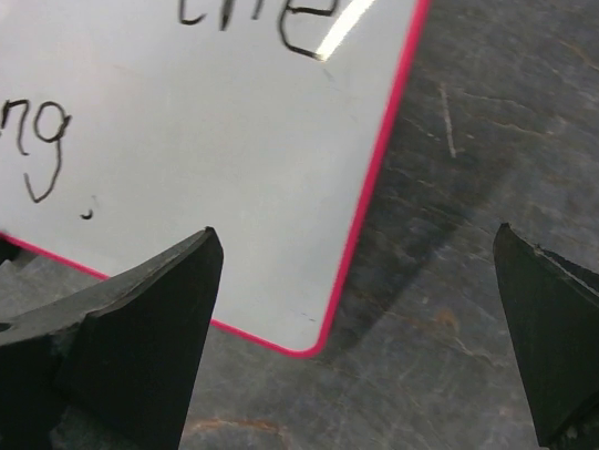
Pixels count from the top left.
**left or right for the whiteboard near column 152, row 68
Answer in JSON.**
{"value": "left"}

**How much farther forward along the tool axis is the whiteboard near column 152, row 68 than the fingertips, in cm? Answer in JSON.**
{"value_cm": 14.8}

